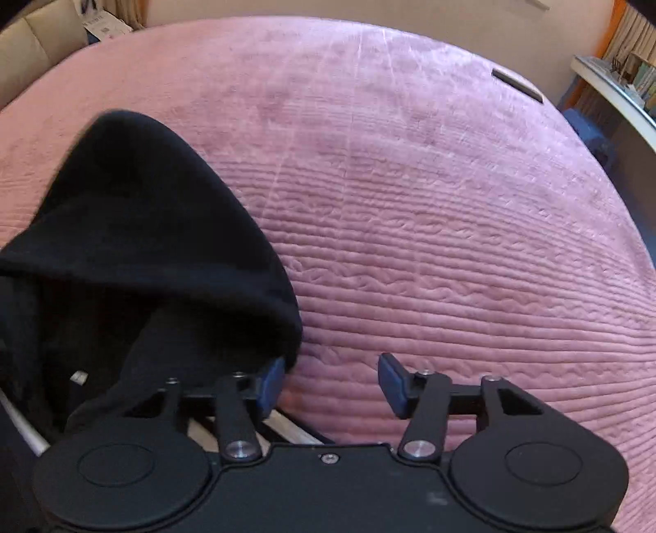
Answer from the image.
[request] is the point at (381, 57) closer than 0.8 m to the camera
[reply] Yes.
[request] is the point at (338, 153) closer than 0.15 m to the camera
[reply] No.
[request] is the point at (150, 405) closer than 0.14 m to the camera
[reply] Yes.
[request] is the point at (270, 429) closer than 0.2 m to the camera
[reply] Yes.
